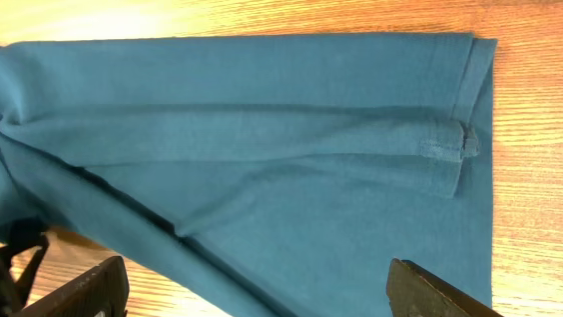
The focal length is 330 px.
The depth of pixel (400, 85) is 26.6 cm.
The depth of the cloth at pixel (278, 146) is 29.3 cm.
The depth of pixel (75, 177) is 34.3 cm.
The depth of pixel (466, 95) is 25.1 cm.
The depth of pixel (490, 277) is 26.5 cm.
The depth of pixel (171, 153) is 31.9 cm.
